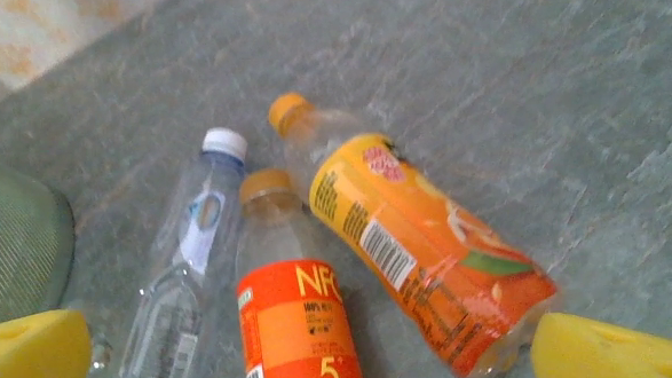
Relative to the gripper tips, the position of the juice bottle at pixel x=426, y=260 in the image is higher.
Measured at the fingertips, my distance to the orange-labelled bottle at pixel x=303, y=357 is 12.7 cm.
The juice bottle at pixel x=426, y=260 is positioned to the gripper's right.
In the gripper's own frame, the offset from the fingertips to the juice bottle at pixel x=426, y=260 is 5.2 cm right, 5.5 cm down and 9.4 cm forward.
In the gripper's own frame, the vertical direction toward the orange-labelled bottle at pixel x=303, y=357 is down.
